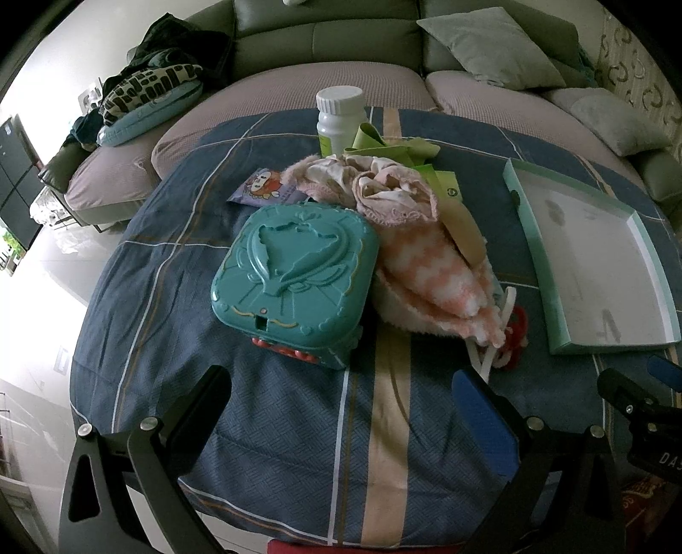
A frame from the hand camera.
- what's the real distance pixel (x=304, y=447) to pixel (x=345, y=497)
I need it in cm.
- 4.4 centimeters
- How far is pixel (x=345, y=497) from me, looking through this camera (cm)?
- 12.7 centimeters
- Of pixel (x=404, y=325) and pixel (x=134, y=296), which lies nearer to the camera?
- Pixel (x=404, y=325)
